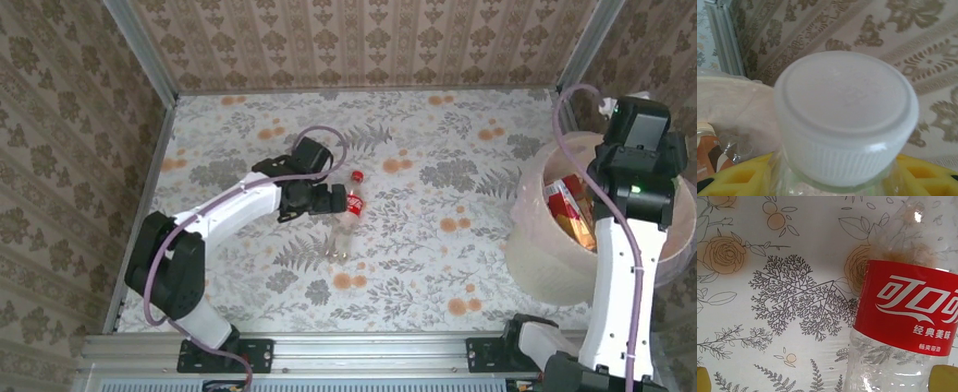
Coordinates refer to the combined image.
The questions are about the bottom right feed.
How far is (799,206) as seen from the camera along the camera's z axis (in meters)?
0.16

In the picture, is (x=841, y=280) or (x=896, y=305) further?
(x=841, y=280)

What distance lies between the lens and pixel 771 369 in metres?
0.17

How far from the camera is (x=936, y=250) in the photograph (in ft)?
0.41

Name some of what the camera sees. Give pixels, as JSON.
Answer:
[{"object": "clear plastic Coca-Cola bottle", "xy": [909, 313]}]

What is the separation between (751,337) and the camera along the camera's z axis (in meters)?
0.16

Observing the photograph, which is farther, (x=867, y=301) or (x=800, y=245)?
(x=800, y=245)

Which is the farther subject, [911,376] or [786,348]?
[786,348]

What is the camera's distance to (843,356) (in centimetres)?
17.7

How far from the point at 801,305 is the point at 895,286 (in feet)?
0.24

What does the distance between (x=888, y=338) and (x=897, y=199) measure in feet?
0.36

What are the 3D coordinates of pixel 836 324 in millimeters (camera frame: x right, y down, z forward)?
(7, 24, 173)

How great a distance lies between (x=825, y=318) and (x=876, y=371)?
5.6 cm

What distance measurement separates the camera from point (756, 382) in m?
0.17

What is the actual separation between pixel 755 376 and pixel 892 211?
164 millimetres

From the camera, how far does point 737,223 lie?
14.8cm

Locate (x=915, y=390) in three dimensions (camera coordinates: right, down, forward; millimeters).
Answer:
(52, 57, 132)

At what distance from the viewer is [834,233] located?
0.16 meters
